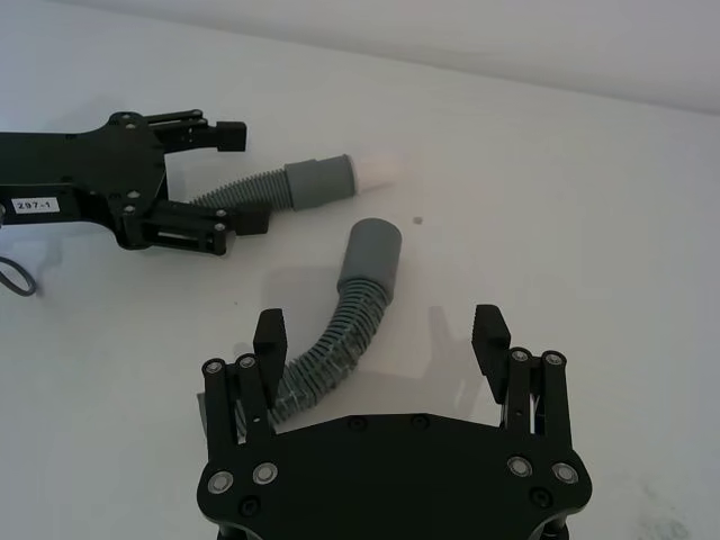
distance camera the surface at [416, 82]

About 341 millimeters

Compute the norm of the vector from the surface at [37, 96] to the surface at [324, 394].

About 315 millimeters

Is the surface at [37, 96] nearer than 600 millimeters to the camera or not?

Yes

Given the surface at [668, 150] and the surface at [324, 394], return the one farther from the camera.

The surface at [668, 150]

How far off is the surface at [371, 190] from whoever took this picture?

About 272 millimeters

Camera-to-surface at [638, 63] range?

About 325 millimeters

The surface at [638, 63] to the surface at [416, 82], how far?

About 164 millimeters

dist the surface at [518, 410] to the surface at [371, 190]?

About 169 millimeters

